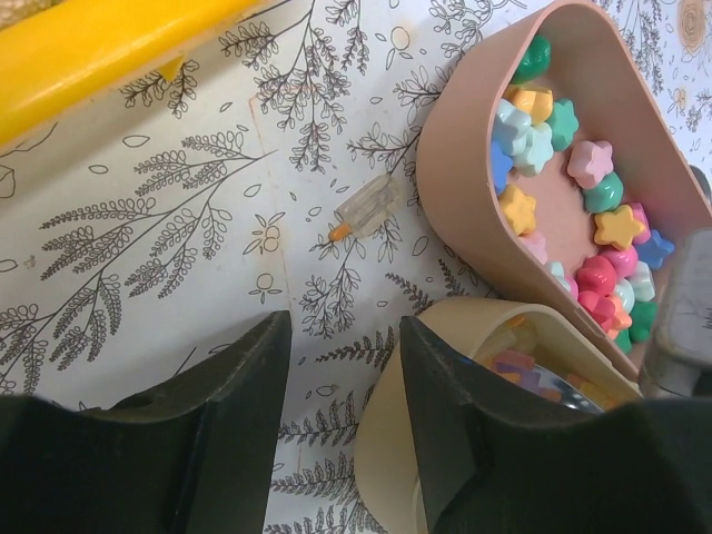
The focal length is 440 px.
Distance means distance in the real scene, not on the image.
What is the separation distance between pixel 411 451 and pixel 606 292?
0.148m

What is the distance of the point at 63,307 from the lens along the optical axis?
0.390 ft

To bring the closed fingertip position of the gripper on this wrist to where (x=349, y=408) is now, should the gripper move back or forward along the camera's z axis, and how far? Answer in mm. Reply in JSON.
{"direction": "forward", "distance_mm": 21}

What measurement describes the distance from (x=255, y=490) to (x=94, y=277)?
7.4cm

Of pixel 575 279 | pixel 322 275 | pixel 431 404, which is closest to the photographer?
pixel 431 404

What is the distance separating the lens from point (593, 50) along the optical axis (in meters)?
0.173

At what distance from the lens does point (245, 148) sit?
14.1 cm

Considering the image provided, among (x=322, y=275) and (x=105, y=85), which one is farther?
(x=322, y=275)

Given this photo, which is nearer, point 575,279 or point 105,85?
point 105,85

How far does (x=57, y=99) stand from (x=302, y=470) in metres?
0.141

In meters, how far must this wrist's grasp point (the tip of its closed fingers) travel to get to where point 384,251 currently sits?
0.038

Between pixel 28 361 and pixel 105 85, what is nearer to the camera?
pixel 105 85

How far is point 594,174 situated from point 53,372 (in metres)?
0.233

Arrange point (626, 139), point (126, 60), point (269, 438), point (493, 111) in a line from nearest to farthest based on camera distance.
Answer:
1. point (126, 60)
2. point (269, 438)
3. point (493, 111)
4. point (626, 139)

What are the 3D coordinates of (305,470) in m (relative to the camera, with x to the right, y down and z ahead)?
(-0.016, 0.074, 0.162)

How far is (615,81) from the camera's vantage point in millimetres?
181

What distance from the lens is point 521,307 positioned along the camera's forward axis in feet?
0.518

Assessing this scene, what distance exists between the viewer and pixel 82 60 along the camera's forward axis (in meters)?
0.065

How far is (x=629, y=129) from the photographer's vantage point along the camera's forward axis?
198 millimetres

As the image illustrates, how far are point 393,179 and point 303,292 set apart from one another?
5.6 cm

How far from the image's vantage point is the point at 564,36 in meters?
0.171

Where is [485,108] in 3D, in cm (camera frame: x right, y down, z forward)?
(4.5, -5.3, 14.1)

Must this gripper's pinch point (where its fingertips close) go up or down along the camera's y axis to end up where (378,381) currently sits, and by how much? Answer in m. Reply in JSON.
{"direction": "down", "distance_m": 0.026}

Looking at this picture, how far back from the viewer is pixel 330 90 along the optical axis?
15.6 centimetres

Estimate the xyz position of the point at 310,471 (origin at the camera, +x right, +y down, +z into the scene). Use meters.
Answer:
(-0.014, 0.075, 0.163)

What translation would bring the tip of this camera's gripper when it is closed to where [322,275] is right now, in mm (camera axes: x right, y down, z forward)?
(-8, -16, 10)
